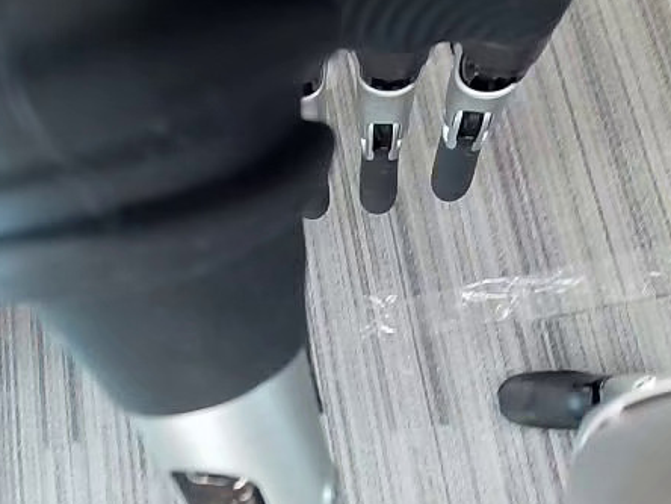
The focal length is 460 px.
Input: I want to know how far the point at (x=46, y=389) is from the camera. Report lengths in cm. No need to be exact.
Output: 84 cm
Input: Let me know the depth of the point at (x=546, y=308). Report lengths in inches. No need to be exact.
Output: 22 in
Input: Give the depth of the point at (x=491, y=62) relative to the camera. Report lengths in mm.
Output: 115 mm
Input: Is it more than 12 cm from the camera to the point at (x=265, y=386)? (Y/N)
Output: N
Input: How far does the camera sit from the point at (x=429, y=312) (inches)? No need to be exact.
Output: 24 in
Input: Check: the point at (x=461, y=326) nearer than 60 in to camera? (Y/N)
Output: Y
